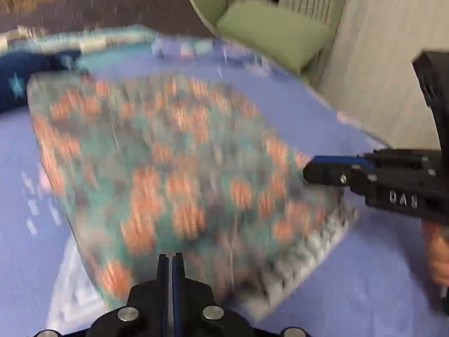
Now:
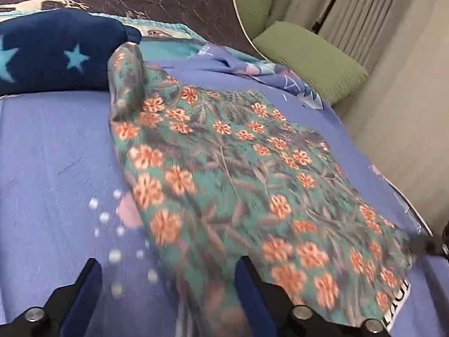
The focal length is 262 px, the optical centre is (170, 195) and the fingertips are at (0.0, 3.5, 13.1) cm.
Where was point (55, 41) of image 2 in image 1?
[0, 76]
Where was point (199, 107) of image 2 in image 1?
[110, 94]
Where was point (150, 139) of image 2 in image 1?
[55, 127]
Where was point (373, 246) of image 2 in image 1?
[272, 180]
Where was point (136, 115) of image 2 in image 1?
[47, 114]
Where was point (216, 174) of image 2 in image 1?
[103, 139]
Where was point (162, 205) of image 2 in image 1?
[55, 169]
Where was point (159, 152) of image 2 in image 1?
[57, 135]
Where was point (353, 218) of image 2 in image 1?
[254, 158]
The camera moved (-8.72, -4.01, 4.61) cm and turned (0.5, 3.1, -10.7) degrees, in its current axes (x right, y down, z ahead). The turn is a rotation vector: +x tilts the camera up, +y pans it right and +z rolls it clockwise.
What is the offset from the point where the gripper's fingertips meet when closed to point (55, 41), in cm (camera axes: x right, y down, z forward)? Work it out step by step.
In image 1: (0, 76)
Lens distortion: too large to triangulate
Estimated depth ≈ 20.6 cm
Right of the camera ≈ -11.2 cm
Down from the camera ≈ -15.1 cm
Offset = (right, down, depth) - fingertips = (-11.2, -15.1, 20.6) - (0.0, 3.5, 13.1) = (-11.2, -18.6, 7.5) cm
Between the fingers? no
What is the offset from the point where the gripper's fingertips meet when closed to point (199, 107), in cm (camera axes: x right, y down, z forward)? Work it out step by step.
In image 1: (110, 94)
Lens distortion: small
With the camera's turn undone = (110, 94) rotated by (-0.5, -3.1, 10.7) degrees = (115, 85)
Disparity in x = 115 - 199 = -84 px
Pixels from centre = 115 - 170 = -55 px
Depth = (focal length * move right - pixels from centre * move ahead) / disparity = (262 * (-8.72) - (-55) * 4.61) / (-84) = (-2284.64 - (-253.55)) / (-84) = -2031.09 / (-84) = 24.2 cm
Right of the camera ≈ 2.8 cm
Down from the camera ≈ -8.5 cm
Offset = (right, down, depth) - fingertips = (2.8, -8.5, 24.2) - (0.0, 3.5, 13.1) = (2.8, -12.0, 11.1) cm
Between the fingers? no
